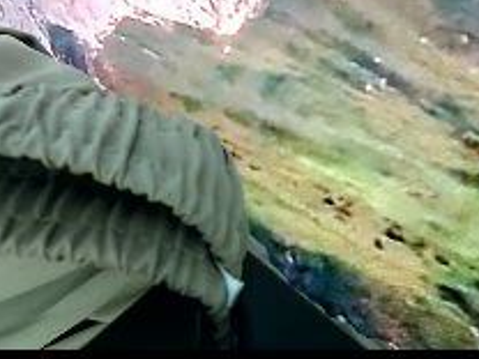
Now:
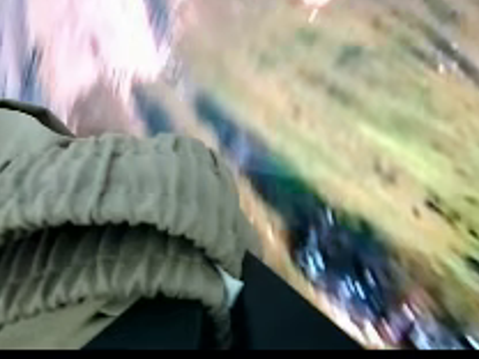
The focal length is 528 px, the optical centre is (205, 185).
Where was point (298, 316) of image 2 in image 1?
on the gripper
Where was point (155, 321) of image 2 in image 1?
on the gripper
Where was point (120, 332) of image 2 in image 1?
on the gripper
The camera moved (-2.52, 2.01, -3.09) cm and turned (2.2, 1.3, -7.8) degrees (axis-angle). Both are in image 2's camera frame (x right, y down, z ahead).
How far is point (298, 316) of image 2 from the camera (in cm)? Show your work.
In image 1: it moves with the camera, so can't triangulate
Depth by eye ≈ 11.8 cm
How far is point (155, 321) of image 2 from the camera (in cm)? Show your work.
In image 1: it moves with the camera, so can't triangulate
Depth by eye ≈ 11.3 cm
